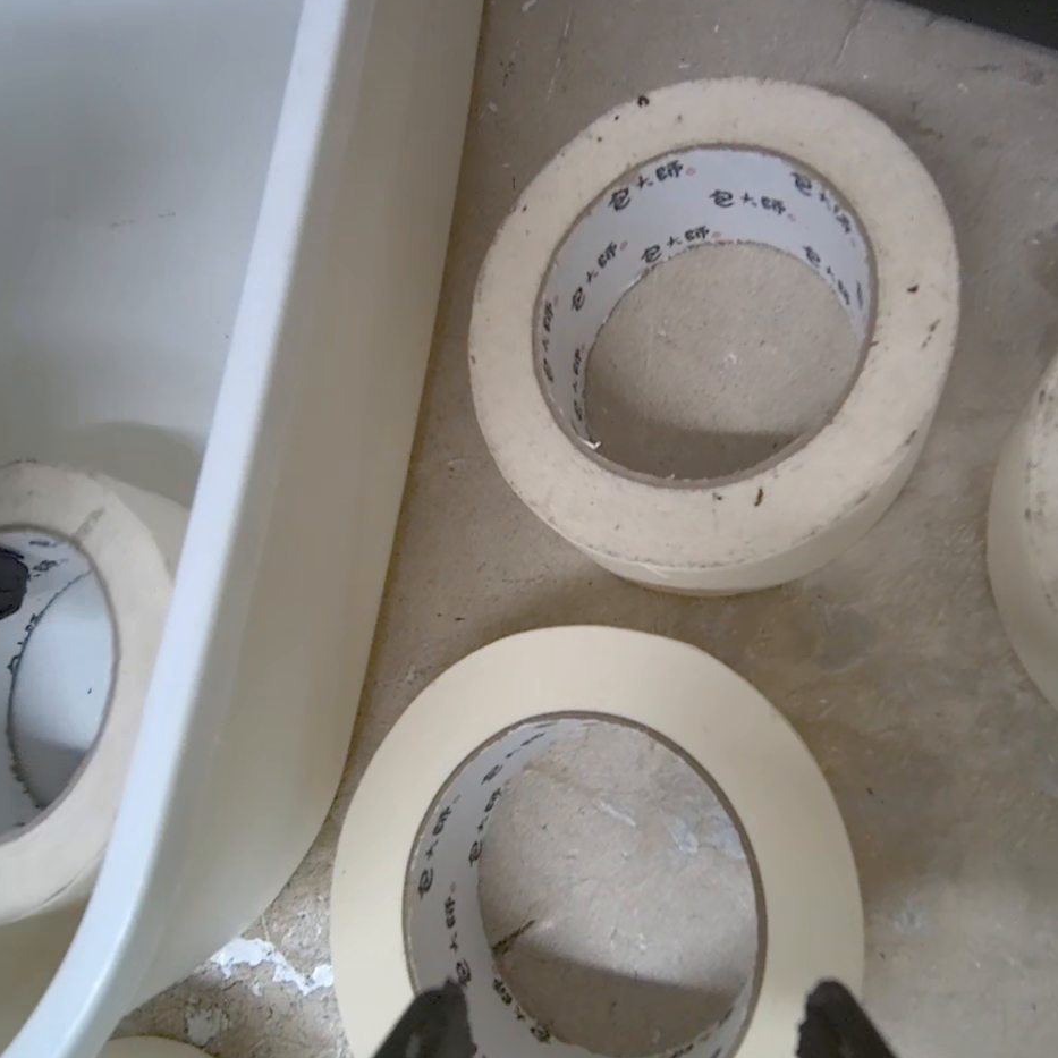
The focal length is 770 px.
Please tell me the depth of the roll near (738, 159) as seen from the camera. 18.6 centimetres
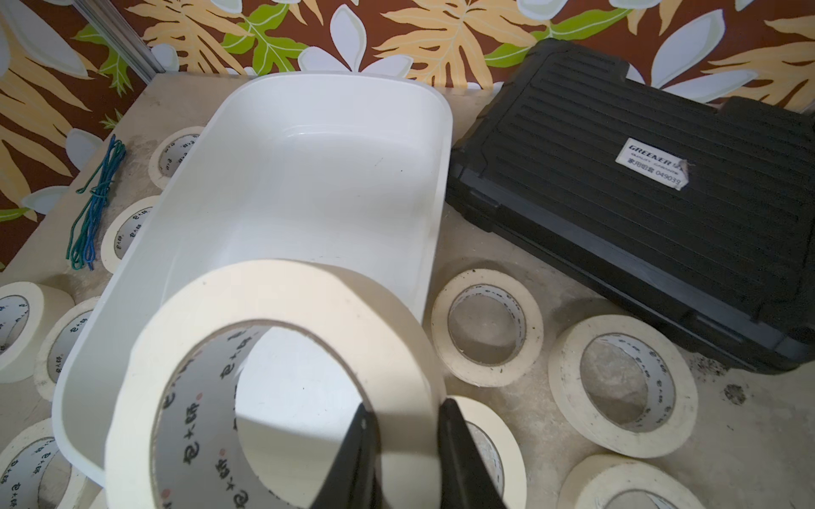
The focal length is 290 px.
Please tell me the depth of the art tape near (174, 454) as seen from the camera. 10.2 centimetres
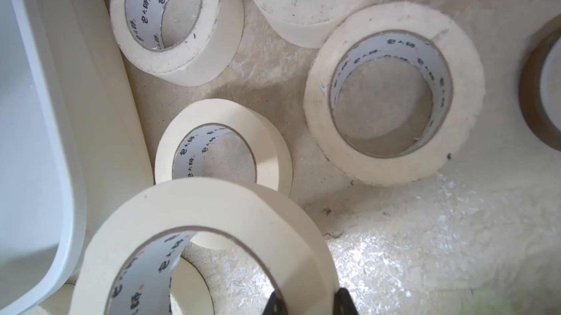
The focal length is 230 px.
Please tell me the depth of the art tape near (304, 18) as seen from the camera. 16.7 centimetres
